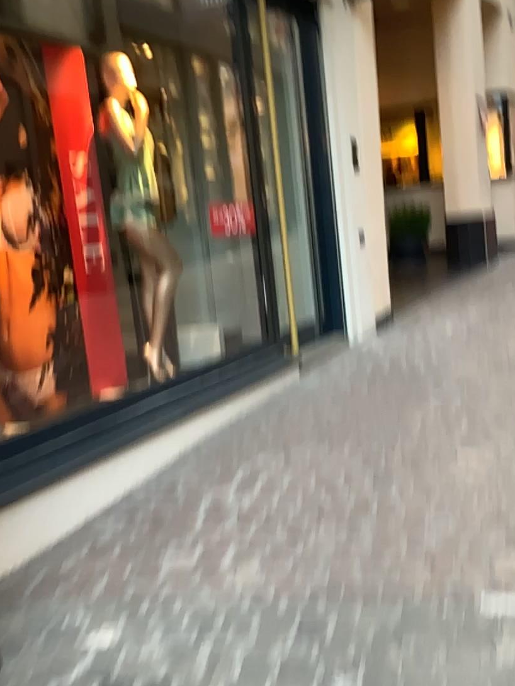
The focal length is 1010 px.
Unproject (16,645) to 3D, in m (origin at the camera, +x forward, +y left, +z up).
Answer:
(2.86, 0.69, -0.86)

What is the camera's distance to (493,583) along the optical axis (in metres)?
3.04

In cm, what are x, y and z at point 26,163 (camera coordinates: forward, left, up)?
(501, 113, 88)

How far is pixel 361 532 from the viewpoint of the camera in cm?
355

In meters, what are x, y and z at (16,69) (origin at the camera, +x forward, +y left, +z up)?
(5.04, 1.18, 1.34)

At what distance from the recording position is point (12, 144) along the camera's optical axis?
16.2 ft

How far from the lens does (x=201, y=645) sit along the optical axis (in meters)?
2.77

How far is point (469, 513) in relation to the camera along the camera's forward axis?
3.65m

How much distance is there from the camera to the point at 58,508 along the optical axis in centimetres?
382

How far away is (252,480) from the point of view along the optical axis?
425 centimetres

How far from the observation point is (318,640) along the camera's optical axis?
275 centimetres

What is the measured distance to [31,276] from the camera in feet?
16.3
